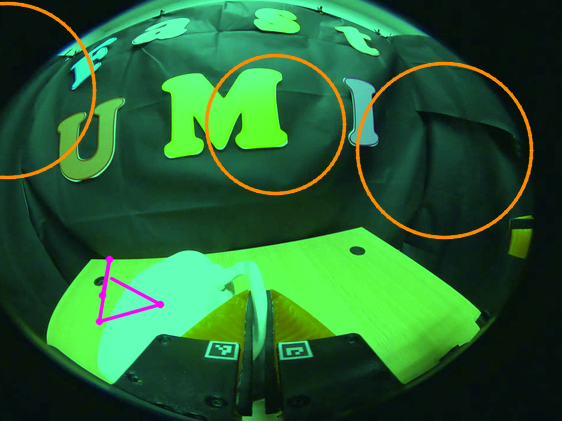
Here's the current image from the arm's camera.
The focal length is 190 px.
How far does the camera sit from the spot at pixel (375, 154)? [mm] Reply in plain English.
629 mm, roughly.
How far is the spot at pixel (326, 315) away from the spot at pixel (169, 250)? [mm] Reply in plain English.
approx 508 mm
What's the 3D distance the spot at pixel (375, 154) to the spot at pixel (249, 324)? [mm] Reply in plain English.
Just about 736 mm.
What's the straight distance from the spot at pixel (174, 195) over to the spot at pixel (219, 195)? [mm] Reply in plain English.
130 mm
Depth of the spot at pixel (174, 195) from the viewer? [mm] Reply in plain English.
473 mm from the camera.
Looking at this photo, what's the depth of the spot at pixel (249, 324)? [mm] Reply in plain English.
I'd say 90 mm.
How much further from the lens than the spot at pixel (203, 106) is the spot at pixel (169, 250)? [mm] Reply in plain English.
104 mm.
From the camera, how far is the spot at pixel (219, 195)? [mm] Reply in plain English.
Roughly 511 mm from the viewpoint.
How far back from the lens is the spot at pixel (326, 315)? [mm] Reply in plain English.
Approximately 340 mm.
